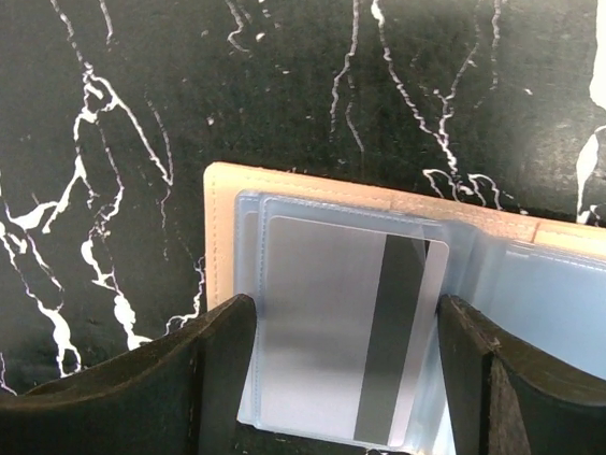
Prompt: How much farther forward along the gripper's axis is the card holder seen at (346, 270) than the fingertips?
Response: 0.6 cm

